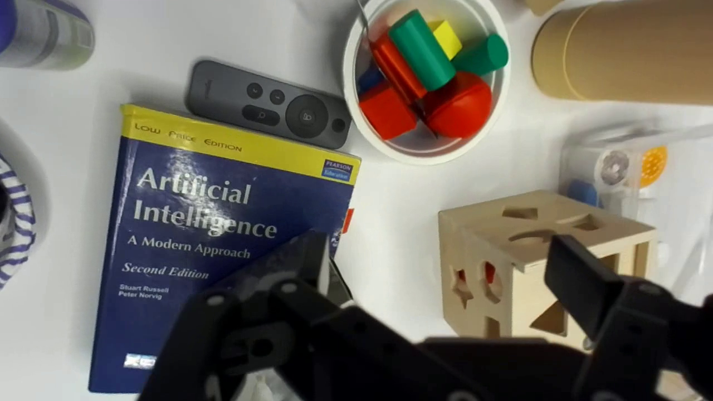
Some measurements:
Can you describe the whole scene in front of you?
I'm looking down at a white surface with a blue and yellow textbook, a dark grey remote, a white bowl of colourful blocks and a wooden box with shaped holes. A tan cylinder and a clear plastic container are on the right, and part of a striped item is at the left edge. Black gripper parts reach in from the bottom of the view.
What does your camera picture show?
It shows a white tabletop seen from above, with a textbook, a remote, a bowl of coloured blocks and a wooden shape-sorting box among other items, and black gripper parts in the foreground.
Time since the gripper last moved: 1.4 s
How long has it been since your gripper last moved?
It has been 1.4 seconds since my gripper last moved.
distance from camera to the wooden shape box at pixel (479, 234), in cm? Round it.
38 cm
Depth-wise, which is further back, the spot at (420, 349) or the remote at pixel (267, 103)?
the remote at pixel (267, 103)
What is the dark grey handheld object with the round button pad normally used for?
Controlling a TV or media device.
The book at pixel (223, 190) is how far from the camera, in cm? Round it.
33 cm
